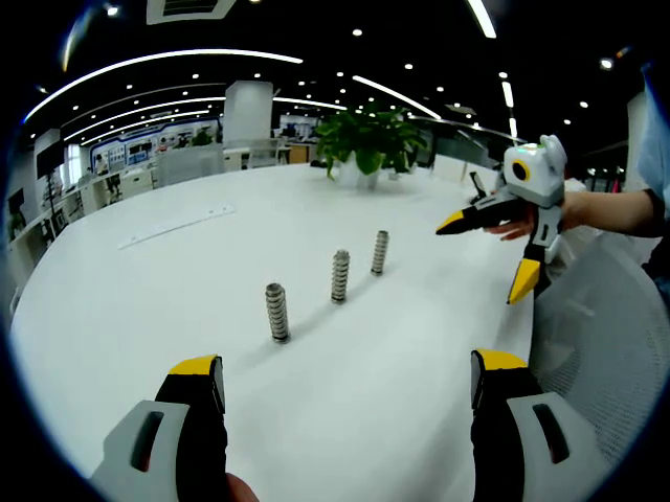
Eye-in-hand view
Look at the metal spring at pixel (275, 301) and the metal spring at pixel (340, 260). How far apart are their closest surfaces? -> 6.6 cm
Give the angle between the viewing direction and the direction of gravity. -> 61 deg
